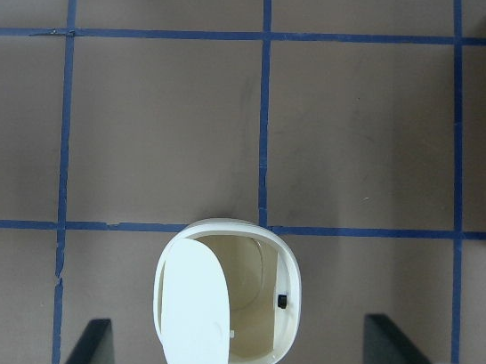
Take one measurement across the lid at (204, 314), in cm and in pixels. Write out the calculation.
Real size ≈ 6.1 cm
Endpoints: (161, 314), (229, 314)
Size in pixels = 229 − 161 = 68 px
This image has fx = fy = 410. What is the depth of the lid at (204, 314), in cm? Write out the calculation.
Depth = focal length × real size ÷ size in pixels = 410 × 6.1 ÷ 68 = 36.8 cm
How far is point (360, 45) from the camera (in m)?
0.502
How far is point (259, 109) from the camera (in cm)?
50.1
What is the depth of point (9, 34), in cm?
50.2
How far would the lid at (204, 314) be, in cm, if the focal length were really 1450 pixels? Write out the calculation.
Depth = focal length × real size ÷ size in pixels = 1450 × 6.1 ÷ 68 = 130.1 cm
